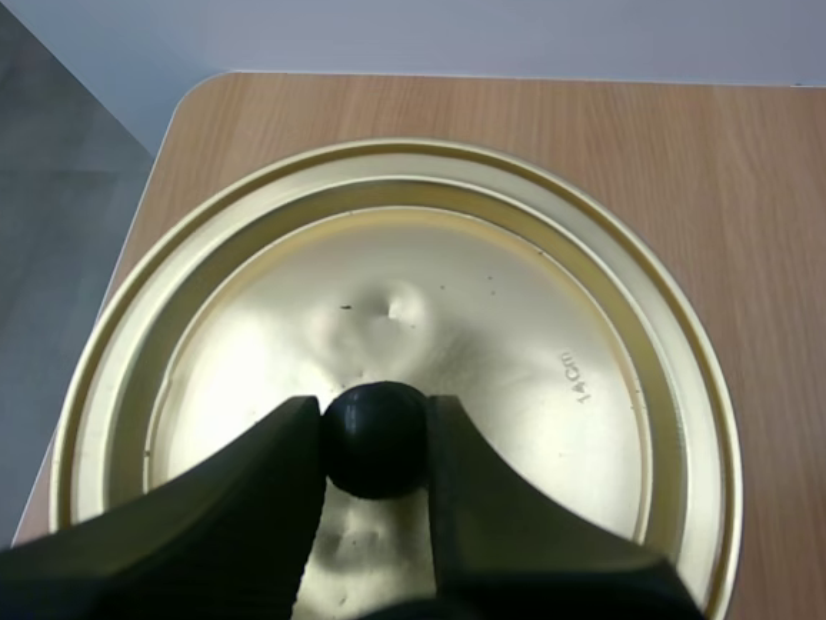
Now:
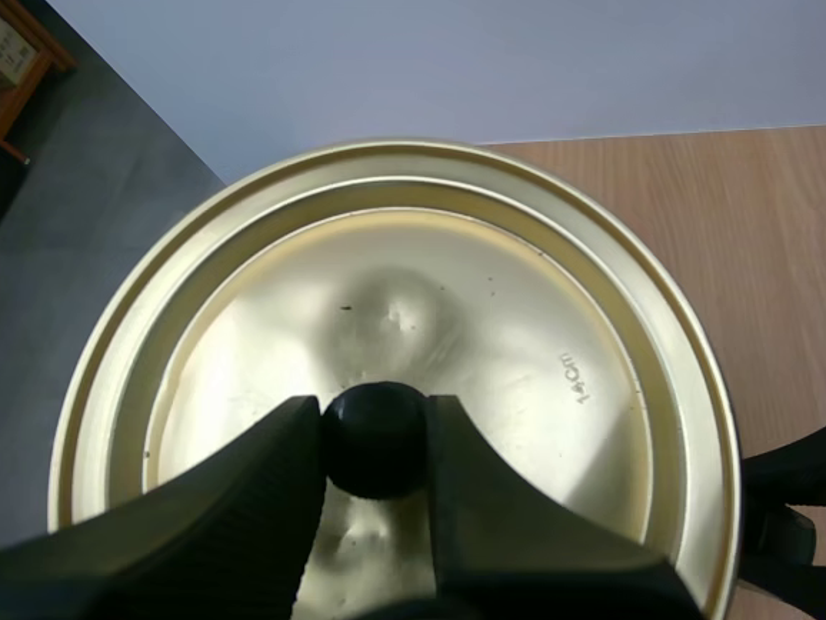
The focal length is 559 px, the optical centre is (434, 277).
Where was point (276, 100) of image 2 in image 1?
out of view
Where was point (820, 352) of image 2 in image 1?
[751, 327]
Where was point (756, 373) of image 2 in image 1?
hidden
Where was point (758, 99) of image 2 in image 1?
[709, 50]
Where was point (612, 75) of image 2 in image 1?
[559, 4]
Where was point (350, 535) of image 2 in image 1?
moved
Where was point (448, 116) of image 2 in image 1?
[368, 36]
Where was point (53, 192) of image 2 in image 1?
out of view
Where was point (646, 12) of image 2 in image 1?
out of view
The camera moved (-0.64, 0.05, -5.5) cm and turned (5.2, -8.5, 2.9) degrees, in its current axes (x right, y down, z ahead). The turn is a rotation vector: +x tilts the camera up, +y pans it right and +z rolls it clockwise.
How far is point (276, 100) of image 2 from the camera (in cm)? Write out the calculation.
Match in image 1: out of view, so can't triangulate
Depth ≈ 49.7 cm
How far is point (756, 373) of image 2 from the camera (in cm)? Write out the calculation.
Match in image 1: hidden, so can't triangulate
Depth ≈ 36.1 cm
